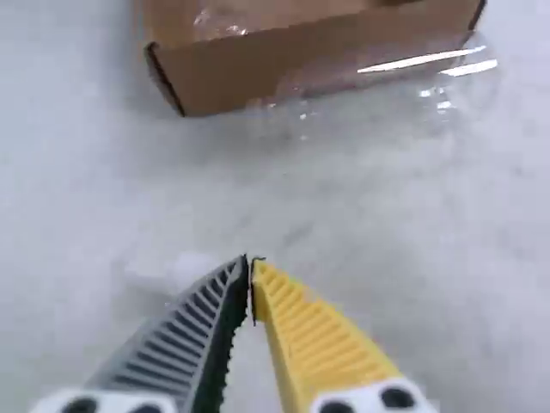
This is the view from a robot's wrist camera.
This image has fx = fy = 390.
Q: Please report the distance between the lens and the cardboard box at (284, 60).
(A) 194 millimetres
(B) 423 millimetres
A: A
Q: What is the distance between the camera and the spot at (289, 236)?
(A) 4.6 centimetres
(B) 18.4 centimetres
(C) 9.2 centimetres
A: B
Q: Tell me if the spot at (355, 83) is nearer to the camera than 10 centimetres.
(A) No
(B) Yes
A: A
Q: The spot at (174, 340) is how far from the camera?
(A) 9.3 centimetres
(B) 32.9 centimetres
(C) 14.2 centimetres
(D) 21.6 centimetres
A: A
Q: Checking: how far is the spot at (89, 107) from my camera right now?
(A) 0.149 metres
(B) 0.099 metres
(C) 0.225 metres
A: C
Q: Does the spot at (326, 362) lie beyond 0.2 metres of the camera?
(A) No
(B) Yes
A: A
